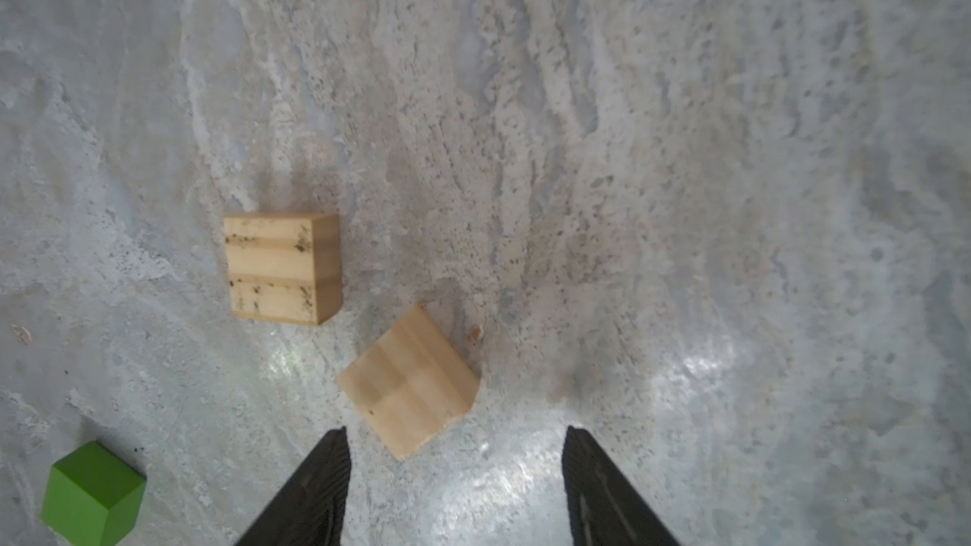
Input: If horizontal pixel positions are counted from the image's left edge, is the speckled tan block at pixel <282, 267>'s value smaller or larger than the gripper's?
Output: Smaller
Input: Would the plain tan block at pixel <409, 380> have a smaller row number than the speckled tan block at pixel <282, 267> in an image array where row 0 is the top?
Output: No
